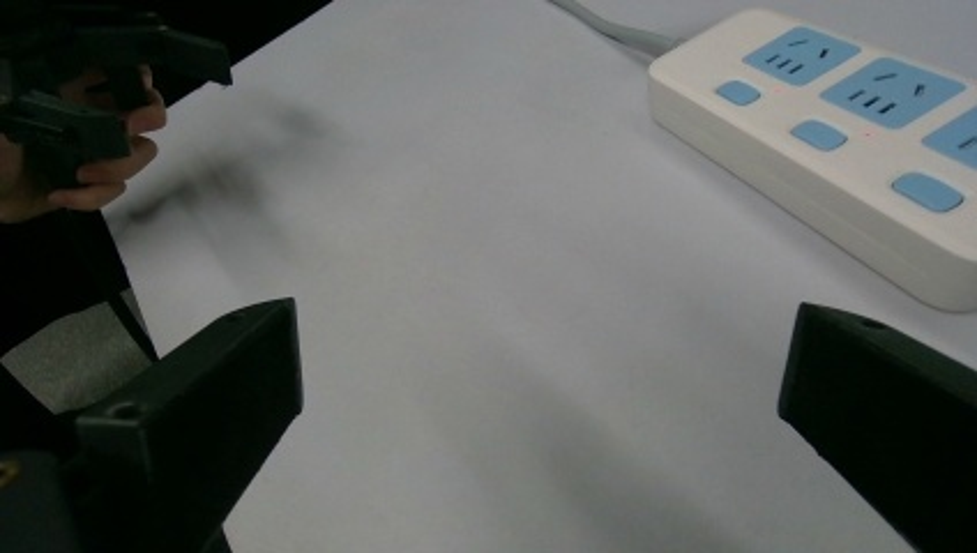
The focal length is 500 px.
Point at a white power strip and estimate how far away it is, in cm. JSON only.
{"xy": [832, 120], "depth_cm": 19.1}
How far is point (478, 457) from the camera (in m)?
0.185
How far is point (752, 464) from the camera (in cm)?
15.4
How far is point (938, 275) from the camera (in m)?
0.156
